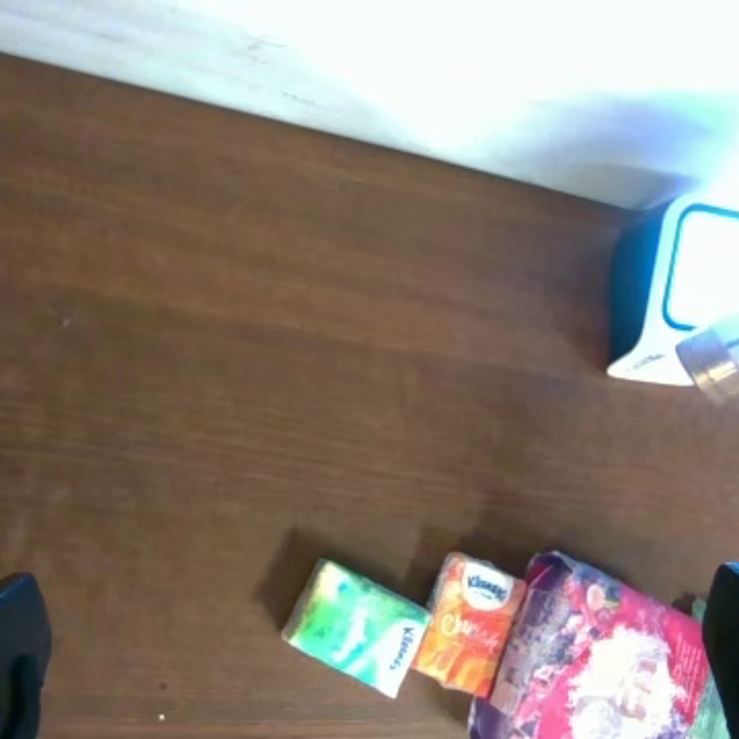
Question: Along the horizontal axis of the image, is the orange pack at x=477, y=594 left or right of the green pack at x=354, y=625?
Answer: right

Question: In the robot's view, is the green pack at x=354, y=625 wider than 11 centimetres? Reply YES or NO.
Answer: NO.

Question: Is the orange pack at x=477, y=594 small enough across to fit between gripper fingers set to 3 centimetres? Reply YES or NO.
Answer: NO.

